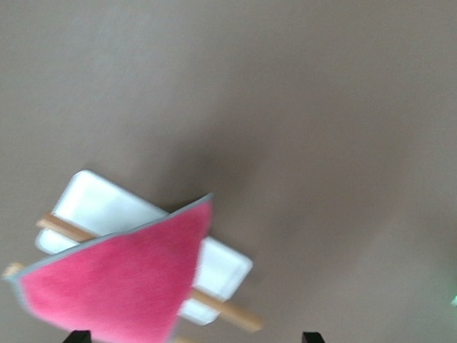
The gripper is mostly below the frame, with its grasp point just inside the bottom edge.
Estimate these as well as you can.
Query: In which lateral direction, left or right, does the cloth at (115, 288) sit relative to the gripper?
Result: left
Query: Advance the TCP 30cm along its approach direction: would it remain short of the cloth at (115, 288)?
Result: nope
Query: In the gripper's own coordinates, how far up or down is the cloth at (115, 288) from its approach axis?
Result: down: 2.3cm
